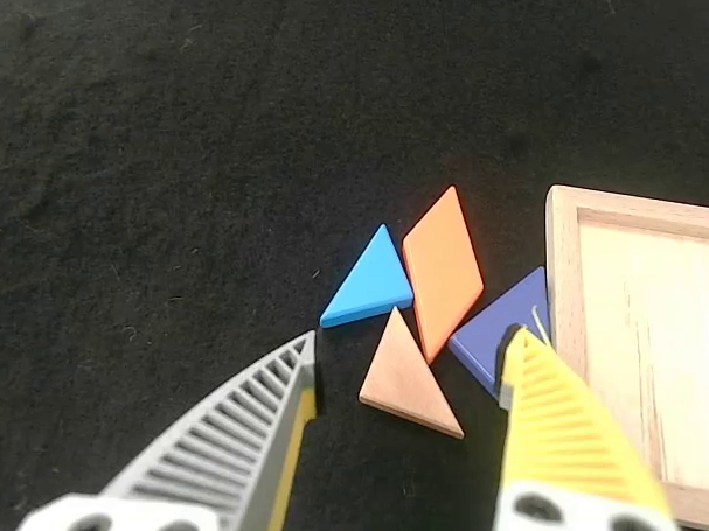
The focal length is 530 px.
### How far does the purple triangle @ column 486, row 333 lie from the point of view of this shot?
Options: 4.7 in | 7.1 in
7.1 in

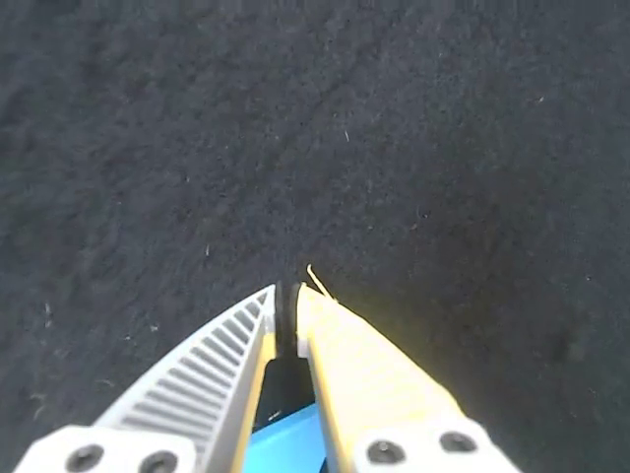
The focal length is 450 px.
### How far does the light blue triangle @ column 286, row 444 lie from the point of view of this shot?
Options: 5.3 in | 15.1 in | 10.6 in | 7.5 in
5.3 in

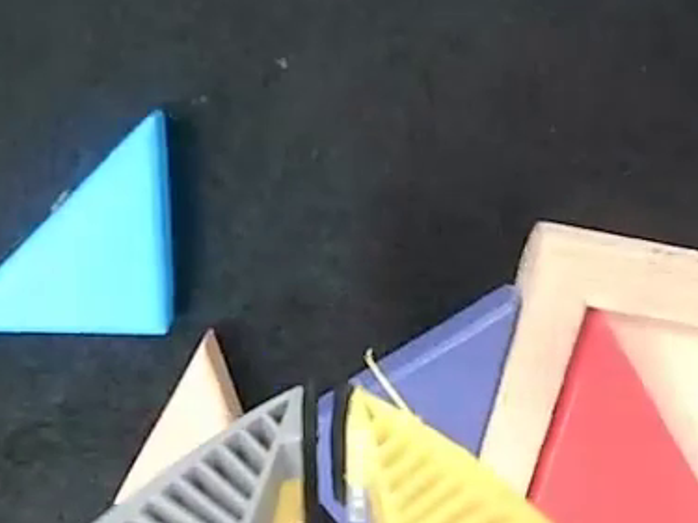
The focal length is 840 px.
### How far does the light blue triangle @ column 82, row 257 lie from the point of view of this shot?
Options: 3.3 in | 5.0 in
5.0 in

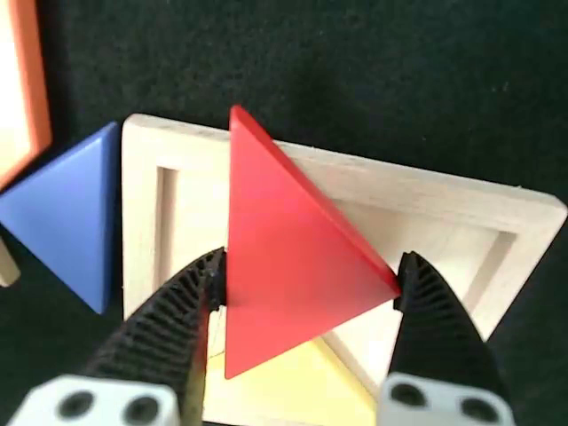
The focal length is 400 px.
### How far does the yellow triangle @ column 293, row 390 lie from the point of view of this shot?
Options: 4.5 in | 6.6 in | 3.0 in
6.6 in

